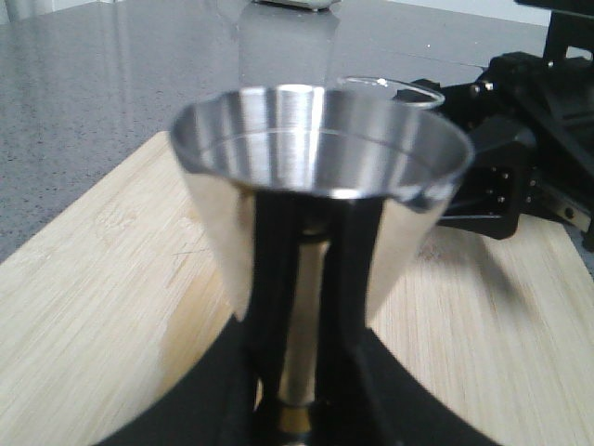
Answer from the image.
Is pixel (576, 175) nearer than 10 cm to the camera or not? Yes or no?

no

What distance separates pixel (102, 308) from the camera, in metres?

0.185 m

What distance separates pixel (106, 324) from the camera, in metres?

0.179 m

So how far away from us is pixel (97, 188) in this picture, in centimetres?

25.9 cm

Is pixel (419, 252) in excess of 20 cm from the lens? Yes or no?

yes

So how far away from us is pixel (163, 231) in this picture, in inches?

9.1 in

